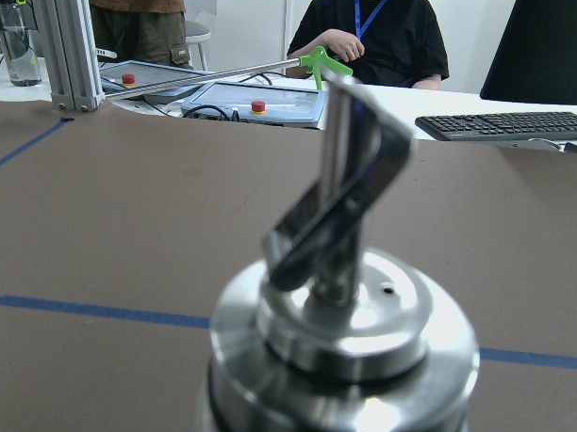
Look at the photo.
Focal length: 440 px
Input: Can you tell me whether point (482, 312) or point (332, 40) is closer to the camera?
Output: point (482, 312)
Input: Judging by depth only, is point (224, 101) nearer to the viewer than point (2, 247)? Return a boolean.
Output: false
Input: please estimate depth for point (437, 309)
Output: 3.5 in
